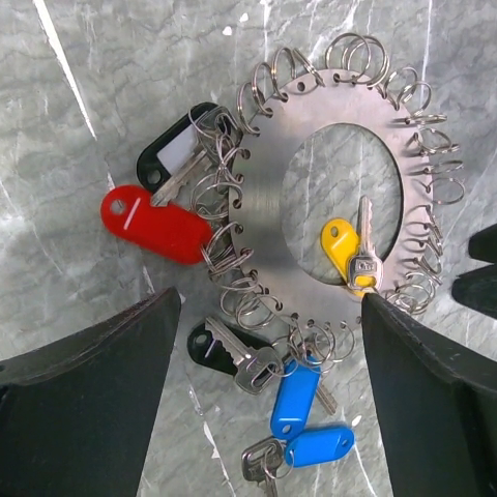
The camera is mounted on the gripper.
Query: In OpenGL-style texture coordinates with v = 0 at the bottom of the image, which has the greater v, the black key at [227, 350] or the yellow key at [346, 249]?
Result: the yellow key
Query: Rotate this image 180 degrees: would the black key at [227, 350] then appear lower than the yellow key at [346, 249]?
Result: no
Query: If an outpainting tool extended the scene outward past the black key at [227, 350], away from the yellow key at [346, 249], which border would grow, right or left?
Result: left
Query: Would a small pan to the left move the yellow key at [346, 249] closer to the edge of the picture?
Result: yes
